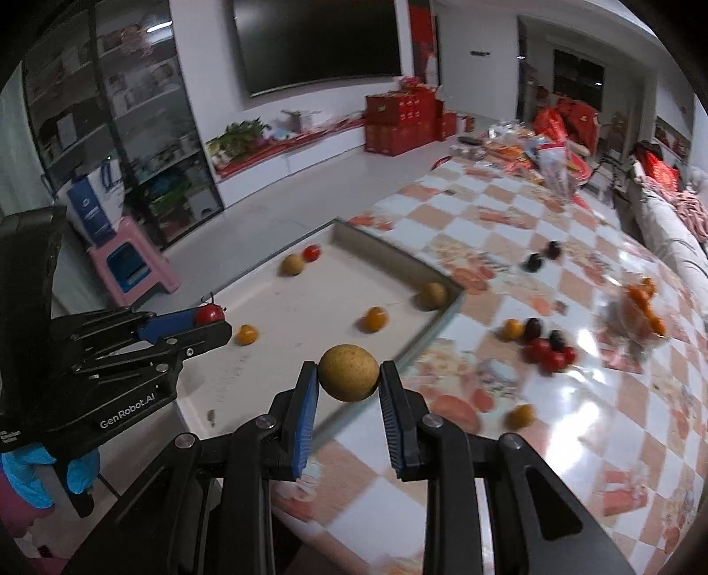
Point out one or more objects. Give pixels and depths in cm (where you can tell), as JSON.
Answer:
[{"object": "round tan fruit", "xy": [348, 373], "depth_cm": 10.8}, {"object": "tomato", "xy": [209, 314], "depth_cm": 17.2}, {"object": "pink stool", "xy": [133, 266], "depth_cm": 117.3}, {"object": "checked tablecloth", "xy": [575, 442]}]

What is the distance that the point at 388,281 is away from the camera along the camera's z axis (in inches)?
12.75

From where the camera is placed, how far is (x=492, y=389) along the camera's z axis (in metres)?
0.223

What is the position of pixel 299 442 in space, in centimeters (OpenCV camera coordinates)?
(-1.4, 4.2, 7.3)

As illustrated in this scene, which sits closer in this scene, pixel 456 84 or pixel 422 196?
pixel 422 196

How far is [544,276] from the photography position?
31.1 centimetres

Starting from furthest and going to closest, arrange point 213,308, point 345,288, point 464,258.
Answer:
1. point 464,258
2. point 345,288
3. point 213,308

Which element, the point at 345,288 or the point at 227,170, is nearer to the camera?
the point at 345,288

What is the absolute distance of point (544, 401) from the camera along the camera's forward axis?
0.666 feet

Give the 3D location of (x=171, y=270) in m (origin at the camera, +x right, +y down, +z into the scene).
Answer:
(-0.926, -0.171, 1.214)

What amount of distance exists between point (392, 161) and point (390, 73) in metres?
1.280

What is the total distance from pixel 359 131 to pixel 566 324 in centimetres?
237.8

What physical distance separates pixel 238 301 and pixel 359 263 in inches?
6.36

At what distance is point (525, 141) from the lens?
803mm

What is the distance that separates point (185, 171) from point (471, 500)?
1.831m

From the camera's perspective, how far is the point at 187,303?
113.9cm

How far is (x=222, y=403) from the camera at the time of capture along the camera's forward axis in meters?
0.230

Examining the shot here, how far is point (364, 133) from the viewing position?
6.931 ft
